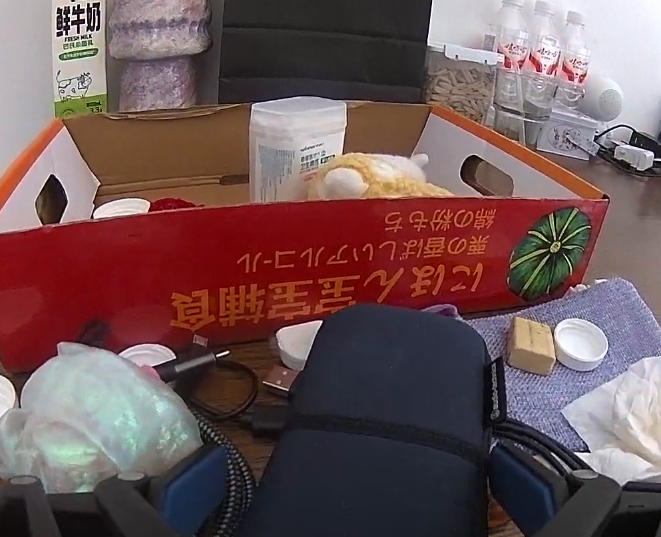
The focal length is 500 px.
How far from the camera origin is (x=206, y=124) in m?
0.393

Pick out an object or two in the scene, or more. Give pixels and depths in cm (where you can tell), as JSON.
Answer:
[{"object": "navy zip pouch", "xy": [383, 401], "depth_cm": 15.9}, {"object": "crumpled tissue", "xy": [638, 421], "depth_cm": 17.2}, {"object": "vase", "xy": [162, 20], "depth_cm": 51.8}, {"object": "red cardboard box", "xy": [297, 287], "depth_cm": 22.2}, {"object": "plush toy", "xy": [378, 185]}, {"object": "plastic tub", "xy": [297, 147], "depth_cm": 31.0}]

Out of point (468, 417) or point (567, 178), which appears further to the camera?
point (567, 178)

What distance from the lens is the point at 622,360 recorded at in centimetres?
23.0

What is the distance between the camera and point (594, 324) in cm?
24.7

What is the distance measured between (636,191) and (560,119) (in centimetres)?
15.8

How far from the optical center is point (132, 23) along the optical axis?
0.514 meters

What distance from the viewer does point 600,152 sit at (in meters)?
0.701

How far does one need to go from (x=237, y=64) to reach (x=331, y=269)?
0.448 meters

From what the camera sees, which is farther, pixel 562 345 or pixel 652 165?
pixel 652 165

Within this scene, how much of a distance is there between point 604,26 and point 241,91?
630 millimetres

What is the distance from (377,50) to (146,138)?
0.339m

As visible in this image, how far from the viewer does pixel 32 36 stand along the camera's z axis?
586mm

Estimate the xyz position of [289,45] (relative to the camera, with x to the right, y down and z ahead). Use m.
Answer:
(-0.053, -0.277, 0.572)

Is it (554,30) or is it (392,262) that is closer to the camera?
(392,262)

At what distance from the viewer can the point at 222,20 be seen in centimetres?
54.6

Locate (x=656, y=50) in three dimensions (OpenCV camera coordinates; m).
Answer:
(0.603, -0.439, 0.731)

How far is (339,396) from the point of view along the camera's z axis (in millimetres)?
161
